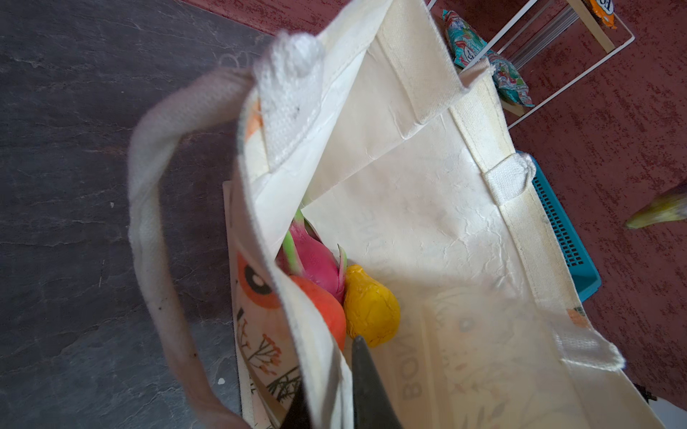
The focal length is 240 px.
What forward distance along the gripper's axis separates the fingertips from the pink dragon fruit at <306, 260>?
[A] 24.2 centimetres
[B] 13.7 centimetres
[B] 13.7 centimetres

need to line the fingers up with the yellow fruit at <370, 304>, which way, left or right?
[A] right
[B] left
[A] right

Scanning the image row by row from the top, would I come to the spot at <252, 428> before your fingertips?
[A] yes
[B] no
[B] no

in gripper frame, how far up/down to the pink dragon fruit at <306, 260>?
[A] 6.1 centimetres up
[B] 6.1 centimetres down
[B] 6.1 centimetres down

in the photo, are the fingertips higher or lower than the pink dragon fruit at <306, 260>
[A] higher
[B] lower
[B] lower

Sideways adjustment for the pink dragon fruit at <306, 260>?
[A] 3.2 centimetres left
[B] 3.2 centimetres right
[A] 3.2 centimetres left

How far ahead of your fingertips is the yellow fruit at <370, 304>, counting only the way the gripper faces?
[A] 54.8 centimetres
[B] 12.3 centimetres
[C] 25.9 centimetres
[B] 12.3 centimetres

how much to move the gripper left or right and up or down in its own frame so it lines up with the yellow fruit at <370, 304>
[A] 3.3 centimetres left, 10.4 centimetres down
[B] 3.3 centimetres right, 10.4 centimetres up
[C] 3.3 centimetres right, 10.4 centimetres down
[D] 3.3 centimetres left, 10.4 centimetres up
[C] 3.3 centimetres right, 10.4 centimetres down

